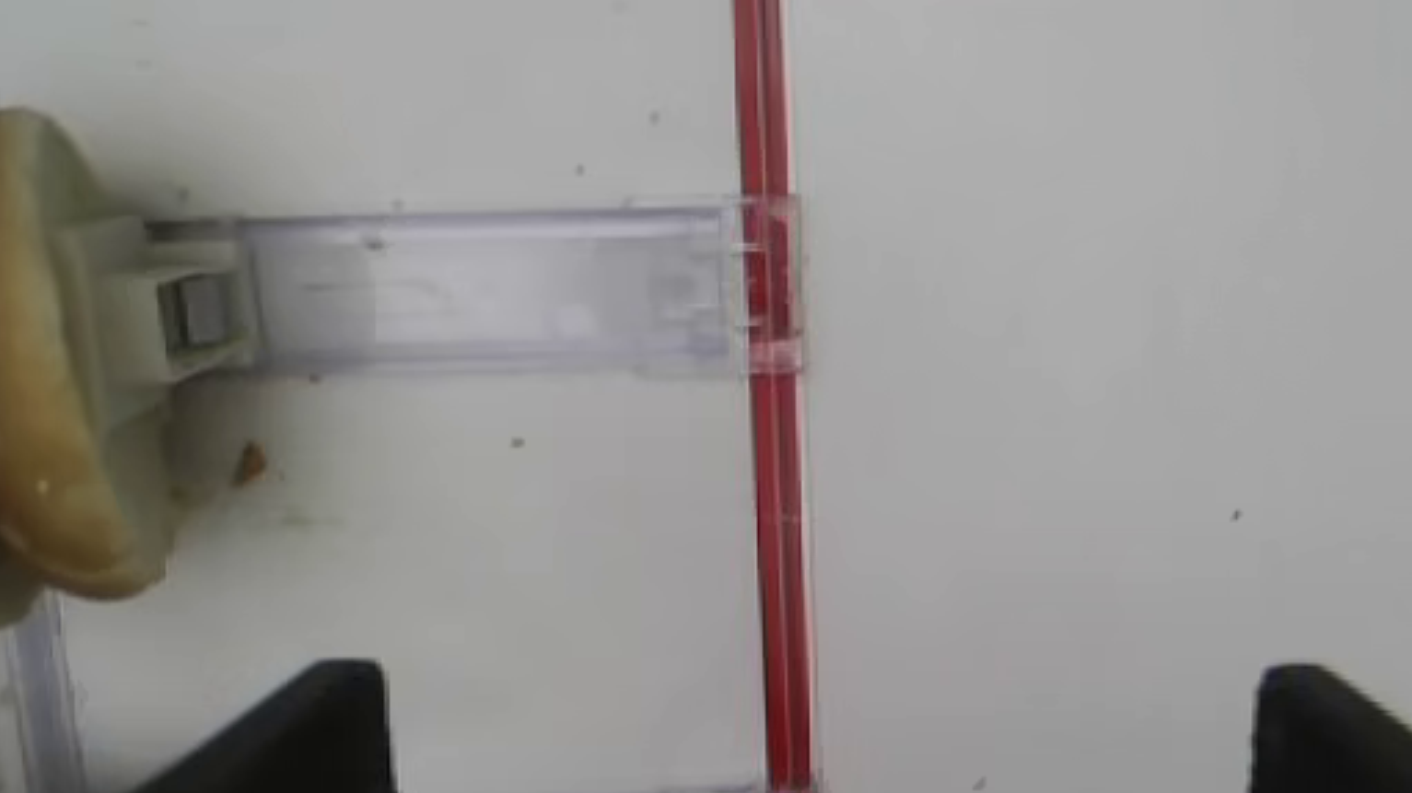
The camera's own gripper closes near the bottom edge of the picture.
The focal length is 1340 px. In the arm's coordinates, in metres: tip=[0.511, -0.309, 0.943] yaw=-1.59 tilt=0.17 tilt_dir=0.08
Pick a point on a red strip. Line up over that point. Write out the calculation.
Red strip: pixel (766, 147)
Spot straight below the gripper: (830, 372)
Error right in the picture ≈ -0.014 m
Error up in the picture ≈ 0.048 m
Picture right, in the arm's axes = (cos(yaw), sin(yaw)) = (cos(-1.59), sin(-1.59)) = (-0.019, -1.000)
Picture up, in the arm's axes = (-sin(yaw), cos(yaw)) = (1.000, -0.019)
Move = error right · picture right + error up · picture up = -0.014 · (-0.019, -1.000) + 0.048 · (1.000, -0.019) = (0.048, 0.013) m
Goal = tip + move = (0.511, -0.309) + (0.048, 0.013) = (0.559, -0.296) m
Distance to move = √(0.048² + 0.013²) = 0.050 m
Lined up before moving (within 0.02 m)? 0.050 ≥ 0.02, so no
